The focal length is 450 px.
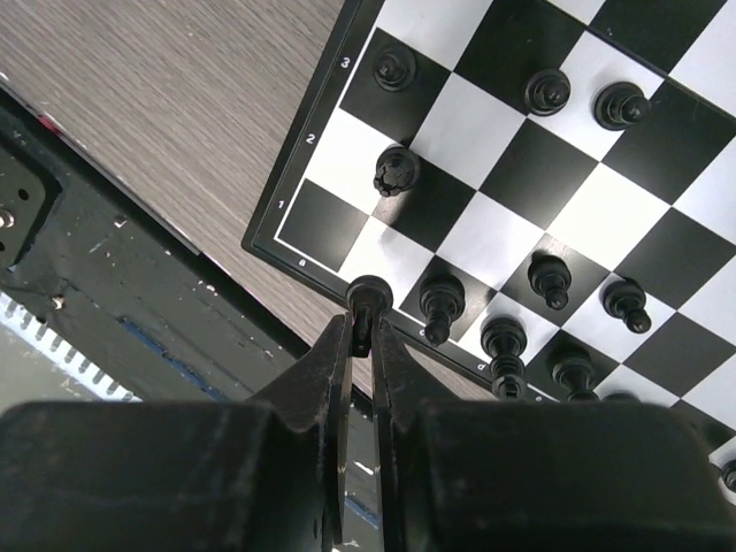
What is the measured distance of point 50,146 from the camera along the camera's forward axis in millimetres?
224

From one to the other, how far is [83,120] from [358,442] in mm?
222

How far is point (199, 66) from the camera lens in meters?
0.193

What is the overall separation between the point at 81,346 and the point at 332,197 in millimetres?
195

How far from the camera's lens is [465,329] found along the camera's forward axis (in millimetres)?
201

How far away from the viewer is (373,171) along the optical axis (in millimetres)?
180

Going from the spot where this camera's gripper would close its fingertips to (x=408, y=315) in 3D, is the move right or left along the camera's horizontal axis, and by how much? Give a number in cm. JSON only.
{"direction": "right", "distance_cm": 2.0}

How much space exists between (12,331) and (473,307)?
0.285 m

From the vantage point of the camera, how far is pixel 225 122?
201 millimetres

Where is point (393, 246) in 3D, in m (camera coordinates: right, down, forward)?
(0.010, -0.012, 0.191)

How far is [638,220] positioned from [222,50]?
180 mm

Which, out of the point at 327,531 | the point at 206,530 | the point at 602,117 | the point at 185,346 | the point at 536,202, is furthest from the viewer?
the point at 185,346

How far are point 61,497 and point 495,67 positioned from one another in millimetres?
167

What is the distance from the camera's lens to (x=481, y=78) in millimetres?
159

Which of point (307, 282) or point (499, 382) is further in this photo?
point (307, 282)

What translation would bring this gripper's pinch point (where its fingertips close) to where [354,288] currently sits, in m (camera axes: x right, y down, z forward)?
(-0.003, -0.013, 0.012)

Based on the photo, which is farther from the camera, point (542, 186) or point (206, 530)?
point (542, 186)

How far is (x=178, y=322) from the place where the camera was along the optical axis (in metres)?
0.252

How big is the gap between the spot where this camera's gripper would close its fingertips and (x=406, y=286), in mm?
54

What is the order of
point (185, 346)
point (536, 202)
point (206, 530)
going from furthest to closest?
point (185, 346) > point (536, 202) > point (206, 530)

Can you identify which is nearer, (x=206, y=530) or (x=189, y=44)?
(x=206, y=530)

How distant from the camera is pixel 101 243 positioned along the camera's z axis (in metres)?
0.240

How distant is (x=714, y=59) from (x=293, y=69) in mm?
149

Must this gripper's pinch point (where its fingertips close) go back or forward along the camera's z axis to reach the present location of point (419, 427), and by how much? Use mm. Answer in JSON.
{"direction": "back", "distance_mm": 108}

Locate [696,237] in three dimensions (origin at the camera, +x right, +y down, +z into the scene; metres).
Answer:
(0.122, -0.014, 0.166)

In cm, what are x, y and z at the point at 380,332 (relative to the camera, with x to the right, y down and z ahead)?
(0.3, 1.6, 12.6)

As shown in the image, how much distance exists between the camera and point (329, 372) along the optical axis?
96 millimetres
